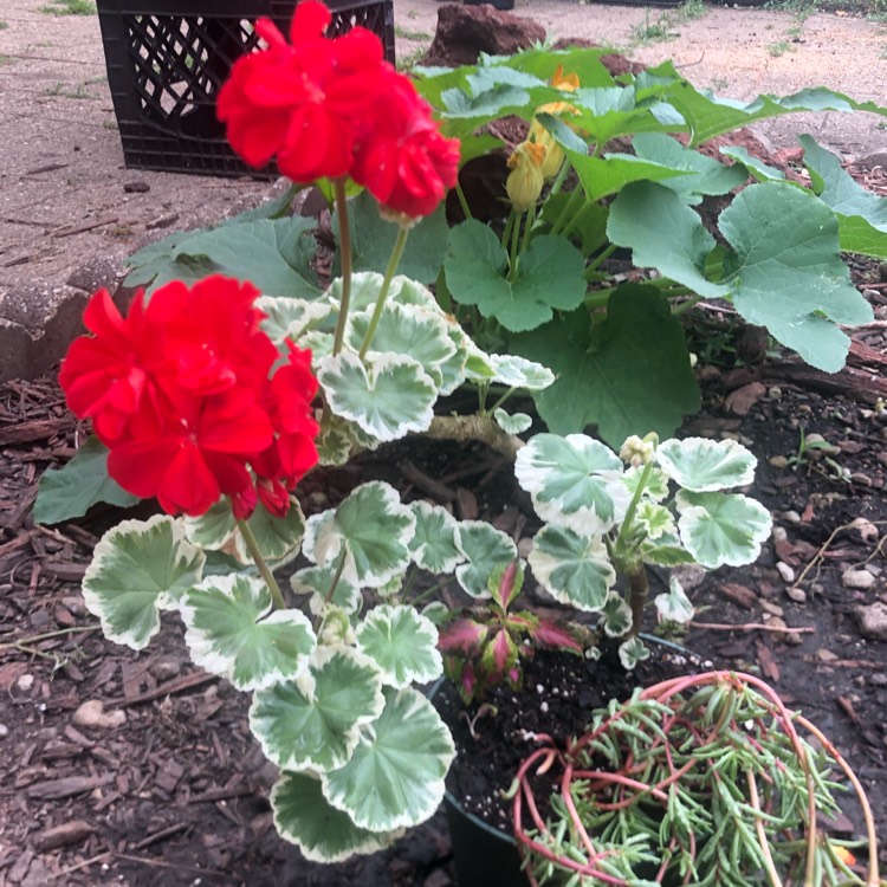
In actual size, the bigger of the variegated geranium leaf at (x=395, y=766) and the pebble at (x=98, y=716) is the variegated geranium leaf.
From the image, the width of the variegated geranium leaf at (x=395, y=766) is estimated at 0.049 m.
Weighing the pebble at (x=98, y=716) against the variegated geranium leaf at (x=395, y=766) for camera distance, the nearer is the variegated geranium leaf.
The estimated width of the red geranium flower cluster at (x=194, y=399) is 0.099 m.
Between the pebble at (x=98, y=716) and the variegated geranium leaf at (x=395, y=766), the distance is 0.239 m.
